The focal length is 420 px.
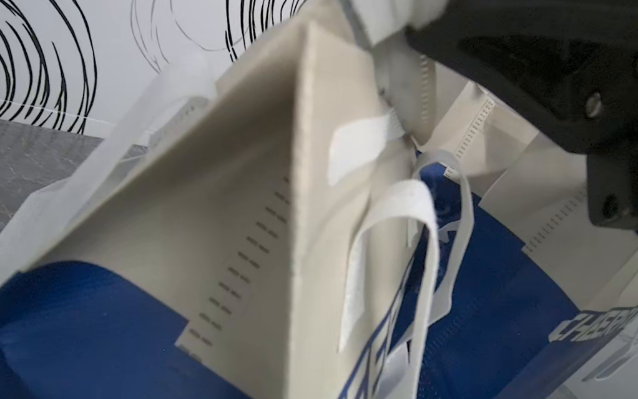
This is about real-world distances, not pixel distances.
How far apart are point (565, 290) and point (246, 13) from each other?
21.23 inches

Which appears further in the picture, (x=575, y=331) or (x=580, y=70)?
(x=575, y=331)

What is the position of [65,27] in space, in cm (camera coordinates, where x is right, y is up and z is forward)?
(-31.0, 19.4, 51.3)

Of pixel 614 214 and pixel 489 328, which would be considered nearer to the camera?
pixel 614 214

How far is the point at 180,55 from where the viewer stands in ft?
2.01

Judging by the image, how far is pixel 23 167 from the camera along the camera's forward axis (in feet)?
1.40

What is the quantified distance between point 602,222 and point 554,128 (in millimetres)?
35

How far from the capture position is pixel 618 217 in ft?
0.47

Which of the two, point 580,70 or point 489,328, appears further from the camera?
point 489,328

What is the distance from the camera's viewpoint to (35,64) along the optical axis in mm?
509

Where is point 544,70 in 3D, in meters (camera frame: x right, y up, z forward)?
(0.075, 0.040, 0.150)

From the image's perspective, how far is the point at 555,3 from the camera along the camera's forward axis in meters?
0.12

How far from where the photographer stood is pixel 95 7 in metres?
0.52

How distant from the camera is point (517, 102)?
0.15 meters

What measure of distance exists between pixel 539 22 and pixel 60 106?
589 millimetres

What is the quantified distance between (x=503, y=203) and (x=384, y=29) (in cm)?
27.4

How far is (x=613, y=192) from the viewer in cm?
14.7
